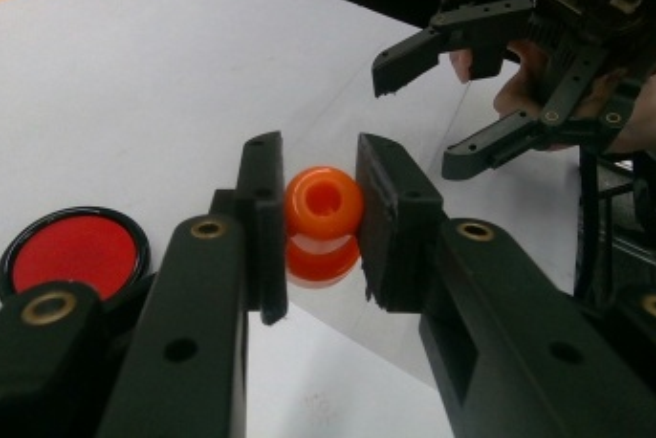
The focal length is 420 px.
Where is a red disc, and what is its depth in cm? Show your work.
Location: (81, 251)
Opposite edges: (21, 250), (134, 260)
Apparent size = sqrt((134 - 21)**2 + (260 - 250)**2) = 113 px
True size ~ 5.3 cm
Depth = focal length * true size / apparent size = 420 * 5.3 / 113 = 19.7 cm
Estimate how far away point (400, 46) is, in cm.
21.6
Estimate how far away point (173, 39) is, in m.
0.362
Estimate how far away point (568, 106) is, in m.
0.178
